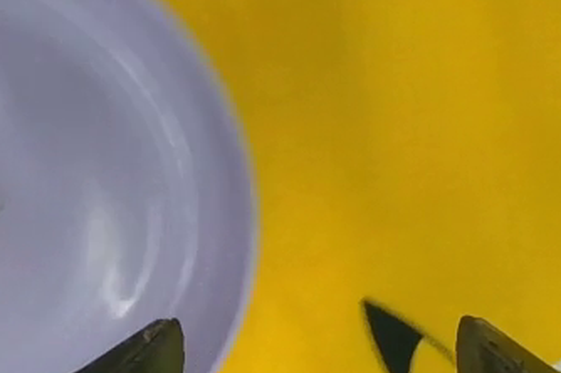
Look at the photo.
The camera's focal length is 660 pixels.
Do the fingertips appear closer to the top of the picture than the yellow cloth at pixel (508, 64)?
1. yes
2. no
2. no
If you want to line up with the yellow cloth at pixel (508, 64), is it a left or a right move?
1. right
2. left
1. right
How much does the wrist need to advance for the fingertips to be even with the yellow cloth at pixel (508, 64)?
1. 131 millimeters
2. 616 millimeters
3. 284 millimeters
1. 131 millimeters
